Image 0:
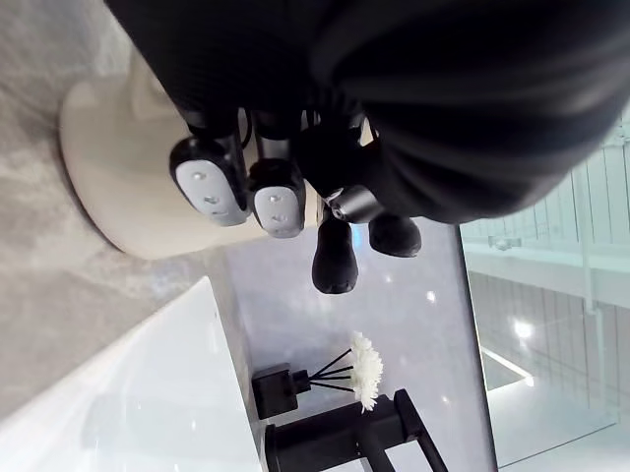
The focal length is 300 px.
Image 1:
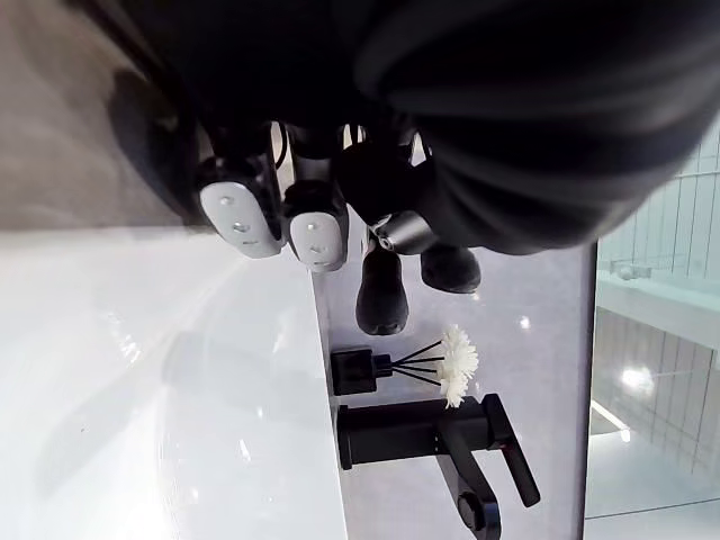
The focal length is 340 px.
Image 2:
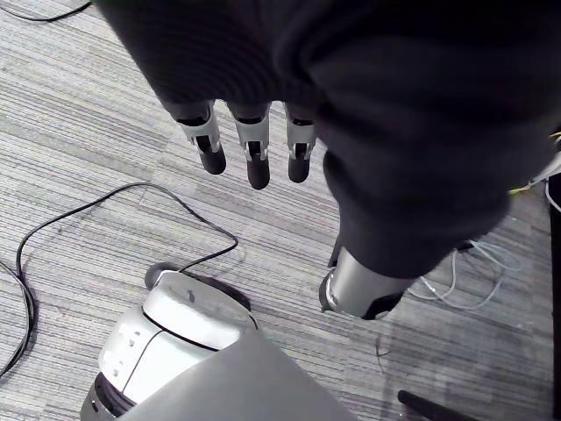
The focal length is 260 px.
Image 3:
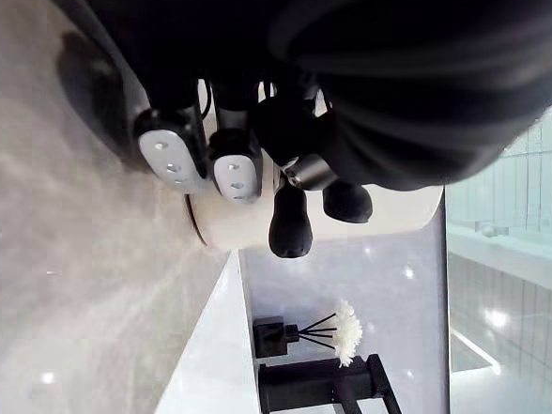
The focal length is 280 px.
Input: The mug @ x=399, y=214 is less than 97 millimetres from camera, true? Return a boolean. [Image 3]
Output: false
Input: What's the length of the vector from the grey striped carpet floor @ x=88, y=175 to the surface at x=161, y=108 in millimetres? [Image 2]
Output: 205 millimetres
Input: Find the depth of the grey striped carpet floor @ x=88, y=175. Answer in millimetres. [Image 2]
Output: 507 millimetres
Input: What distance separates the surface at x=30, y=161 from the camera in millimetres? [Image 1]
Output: 74 millimetres
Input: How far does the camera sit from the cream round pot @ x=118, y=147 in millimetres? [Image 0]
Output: 120 millimetres
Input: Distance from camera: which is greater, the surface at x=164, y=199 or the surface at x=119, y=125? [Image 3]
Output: the surface at x=164, y=199
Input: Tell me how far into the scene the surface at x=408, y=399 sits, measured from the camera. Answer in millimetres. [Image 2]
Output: 517 millimetres
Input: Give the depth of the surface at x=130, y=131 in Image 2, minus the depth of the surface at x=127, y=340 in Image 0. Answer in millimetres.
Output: 392 millimetres
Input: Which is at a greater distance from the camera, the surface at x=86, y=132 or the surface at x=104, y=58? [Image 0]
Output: the surface at x=104, y=58
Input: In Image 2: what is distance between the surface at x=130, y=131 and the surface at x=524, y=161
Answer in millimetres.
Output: 648 millimetres
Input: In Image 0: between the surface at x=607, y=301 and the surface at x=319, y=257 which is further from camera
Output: the surface at x=607, y=301
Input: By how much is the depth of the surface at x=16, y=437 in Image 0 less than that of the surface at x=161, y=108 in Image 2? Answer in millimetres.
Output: 494 millimetres
